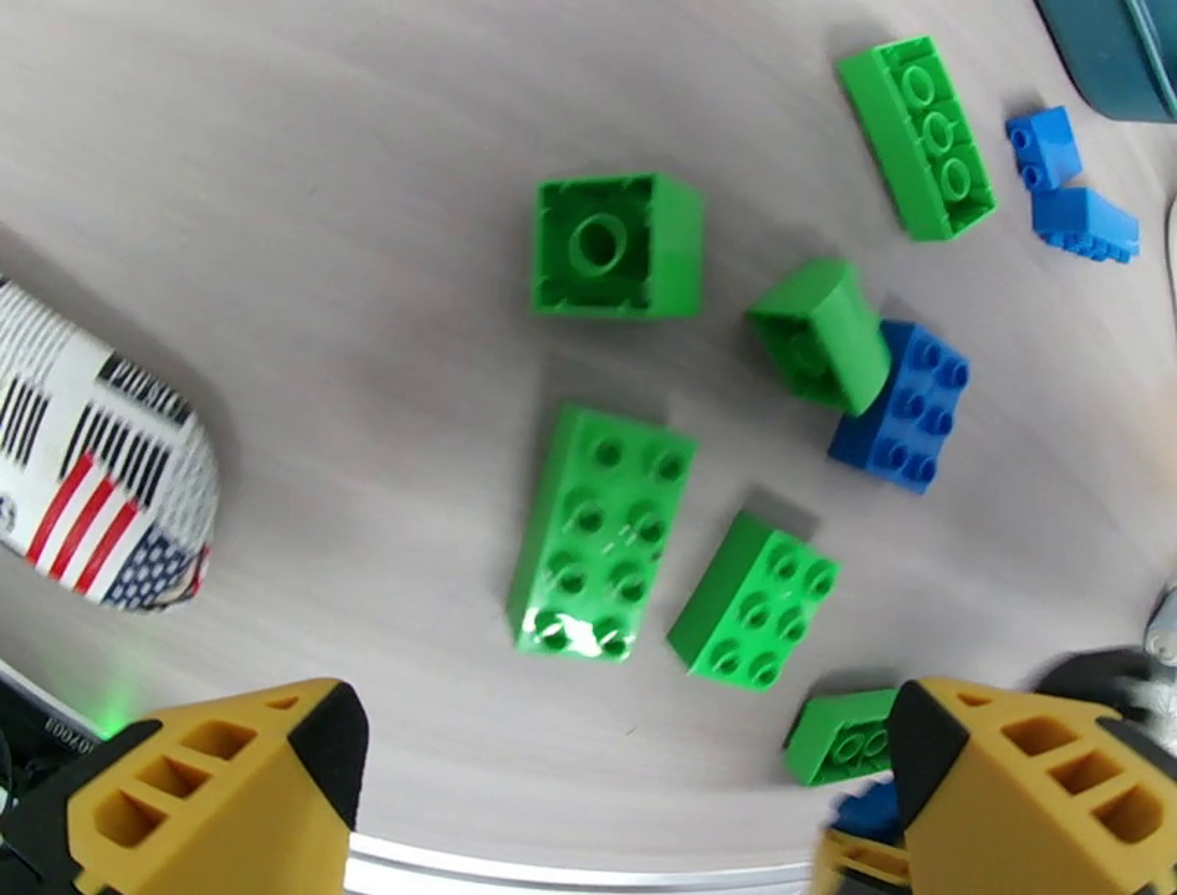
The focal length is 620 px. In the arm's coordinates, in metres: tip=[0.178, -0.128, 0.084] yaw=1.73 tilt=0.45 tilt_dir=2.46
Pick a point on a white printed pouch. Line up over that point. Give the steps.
White printed pouch: at (96, 465)
Going straight down, the gripper lands at: (528, 590)
Error right in the image ≈ -0.103 m
Error up in the image ≈ 0.039 m
Image right, in the arm's axes = (cos(yaw), sin(yaw)) = (cos(1.73), sin(1.73)) = (-0.159, 0.987)
Image up, in the arm's axes = (-sin(yaw), cos(yaw)) = (-0.987, -0.159)
Move = error right × image right + error up × image up = -0.103 × (-0.159, 0.987) + 0.039 × (-0.987, -0.159) = (-0.022, -0.108) m
New position = tip + move = (0.178, -0.128) + (-0.022, -0.108) = (0.156, -0.236) m
Distance to move = √((-0.022)² + (-0.108)²) = 0.110 m
Lined up before the move (within 0.02 m)? 0.110 ≥ 0.02, so no
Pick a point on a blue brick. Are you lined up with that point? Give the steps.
Blue brick: at (901, 407)
Going straight down, the gripper lands at: (528, 590)
Error right in the image ≈ 0.112 m
Error up in the image ≈ 0.042 m
Image right, in the arm's axes = (cos(yaw), sin(yaw)) = (cos(1.73), sin(1.73)) = (-0.159, 0.987)
Image up, in the arm's axes = (-sin(yaw), cos(yaw)) = (-0.987, -0.159)
Move = error right × image right + error up × image up = 0.112 × (-0.159, 0.987) + 0.042 × (-0.987, -0.159) = (-0.059, 0.104) m
New position = tip + move = (0.178, -0.128) + (-0.059, 0.104) = (0.119, -0.024) m
Distance to move = √((-0.059)² + 0.104²) = 0.120 m
Lined up (within 0.02 m)? 0.120 ≥ 0.02, so no
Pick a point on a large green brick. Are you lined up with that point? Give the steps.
Large green brick: at (601, 533)
Going straight down, the gripper lands at: (528, 590)
Error right in the image ≈ 0.017 m
Error up in the image ≈ 0.015 m
Image right, in the arm's axes = (cos(yaw), sin(yaw)) = (cos(1.73), sin(1.73)) = (-0.159, 0.987)
Image up, in the arm's axes = (-sin(yaw), cos(yaw)) = (-0.987, -0.159)
Move = error right × image right + error up × image up = 0.017 × (-0.159, 0.987) + 0.015 × (-0.987, -0.159) = (-0.018, 0.014) m
New position = tip + move = (0.178, -0.128) + (-0.018, 0.014) = (0.160, -0.114) m
Distance to move = √((-0.018)² + 0.014²) = 0.023 m
Lined up (within 0.02 m)? 0.023 ≥ 0.02, so no
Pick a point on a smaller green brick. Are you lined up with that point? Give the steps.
Smaller green brick: at (754, 601)
Going straight down, the gripper lands at: (528, 590)
Error right in the image ≈ 0.063 m
Error up in the image ≈ -0.012 m
Image right, in the arm's axes = (cos(yaw), sin(yaw)) = (cos(1.73), sin(1.73)) = (-0.159, 0.987)
Image up, in the arm's axes = (-sin(yaw), cos(yaw)) = (-0.987, -0.159)
Move = error right × image right + error up × image up = 0.063 × (-0.159, 0.987) + (-0.012) × (-0.987, -0.159) = (0.002, 0.064) m
New position = tip + move = (0.178, -0.128) + (0.002, 0.064) = (0.180, -0.064) m
Distance to move = √(0.002² + 0.064²) = 0.064 m
Lined up (within 0.02 m)? 0.064 ≥ 0.02, so no
